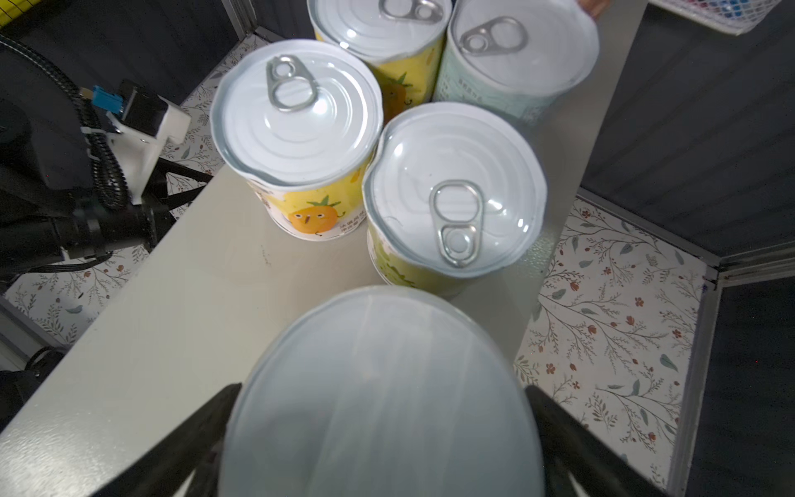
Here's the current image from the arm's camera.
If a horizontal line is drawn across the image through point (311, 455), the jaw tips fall above it.
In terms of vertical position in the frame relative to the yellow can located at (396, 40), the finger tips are further down.
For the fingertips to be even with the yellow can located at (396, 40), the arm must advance 0.106 meters.
